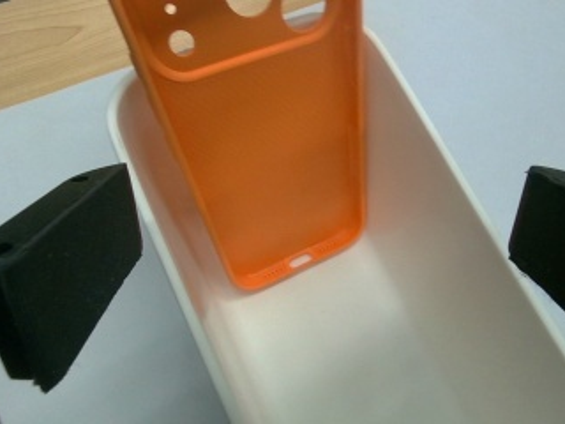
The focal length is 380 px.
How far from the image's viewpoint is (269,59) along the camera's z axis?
13.0 cm

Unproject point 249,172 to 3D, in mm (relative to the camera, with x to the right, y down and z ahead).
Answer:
(-13, -16, 156)

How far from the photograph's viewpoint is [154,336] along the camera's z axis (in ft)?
0.615

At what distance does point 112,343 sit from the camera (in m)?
0.185

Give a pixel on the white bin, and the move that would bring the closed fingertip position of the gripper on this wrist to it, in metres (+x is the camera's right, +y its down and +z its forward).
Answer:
[445, 292], offset (0.059, 0.038, 0.051)

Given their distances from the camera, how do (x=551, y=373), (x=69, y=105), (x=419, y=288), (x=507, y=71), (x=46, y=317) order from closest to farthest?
(x=46, y=317) → (x=551, y=373) → (x=419, y=288) → (x=69, y=105) → (x=507, y=71)

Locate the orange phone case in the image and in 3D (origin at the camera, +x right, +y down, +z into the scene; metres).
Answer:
(271, 151), at (-0.004, -0.024, 0.153)

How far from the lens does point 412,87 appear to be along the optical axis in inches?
9.59

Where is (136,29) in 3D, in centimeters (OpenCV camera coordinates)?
(-4.2, -5.2, 11.1)

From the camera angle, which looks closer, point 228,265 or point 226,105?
point 226,105

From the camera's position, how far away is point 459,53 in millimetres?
255

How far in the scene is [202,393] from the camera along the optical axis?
0.181 metres

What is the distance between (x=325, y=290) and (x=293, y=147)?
0.081m

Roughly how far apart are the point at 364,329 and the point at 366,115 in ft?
0.347

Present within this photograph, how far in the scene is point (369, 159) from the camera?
172 mm

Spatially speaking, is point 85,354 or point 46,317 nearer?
point 46,317

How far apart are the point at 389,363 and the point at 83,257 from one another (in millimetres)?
162

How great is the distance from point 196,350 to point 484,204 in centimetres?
18.0

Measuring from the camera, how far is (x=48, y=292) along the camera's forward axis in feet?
0.213
